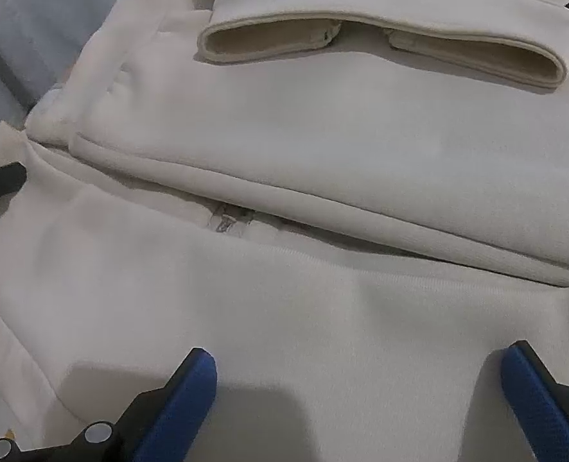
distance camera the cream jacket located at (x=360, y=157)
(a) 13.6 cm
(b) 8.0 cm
(a)
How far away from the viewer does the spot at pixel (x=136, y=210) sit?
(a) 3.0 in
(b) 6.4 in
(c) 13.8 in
(b)
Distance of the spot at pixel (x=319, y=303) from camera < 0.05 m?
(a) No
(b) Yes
(a)
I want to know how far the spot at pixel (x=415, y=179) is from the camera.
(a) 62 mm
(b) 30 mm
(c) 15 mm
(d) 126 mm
(d)
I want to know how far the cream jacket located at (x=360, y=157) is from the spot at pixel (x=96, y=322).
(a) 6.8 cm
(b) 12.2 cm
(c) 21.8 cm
(b)
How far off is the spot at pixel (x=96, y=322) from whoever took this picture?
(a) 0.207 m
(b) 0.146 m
(b)
